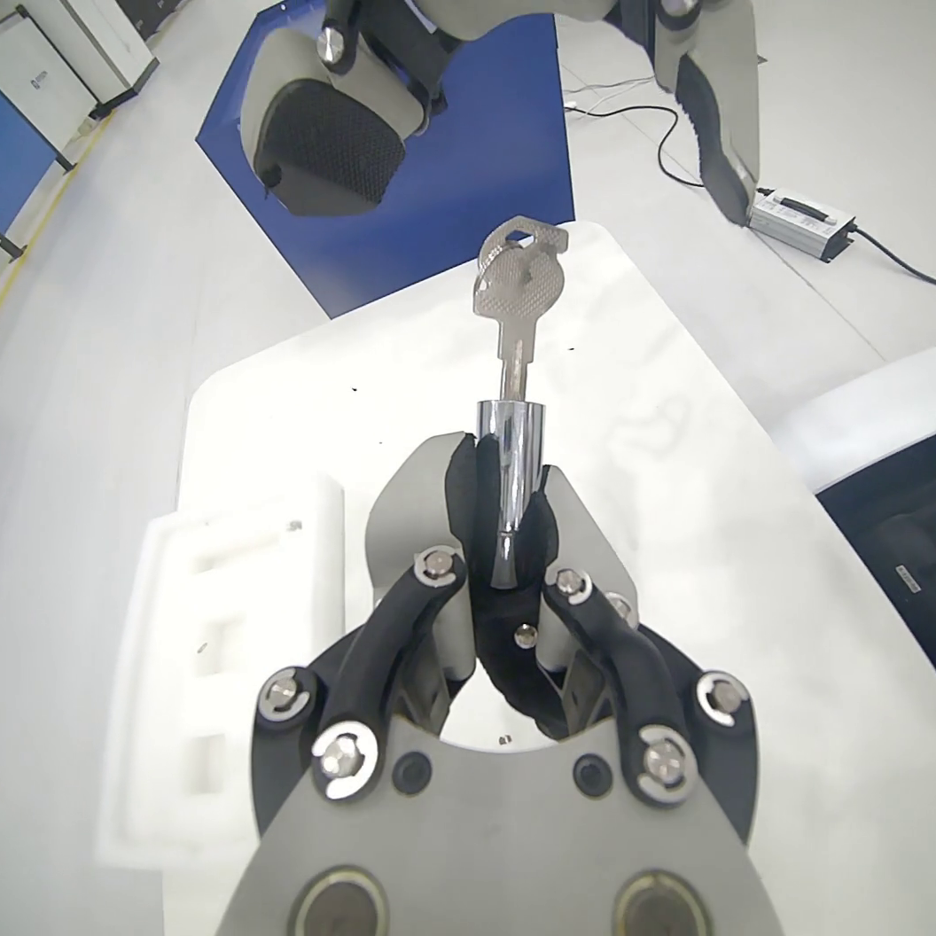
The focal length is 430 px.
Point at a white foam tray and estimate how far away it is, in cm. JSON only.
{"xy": [167, 620], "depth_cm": 37.1}
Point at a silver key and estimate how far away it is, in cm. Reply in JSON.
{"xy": [518, 283], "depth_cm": 11.8}
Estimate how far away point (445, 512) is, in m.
0.097
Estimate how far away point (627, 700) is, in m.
0.067
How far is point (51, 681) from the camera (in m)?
1.133
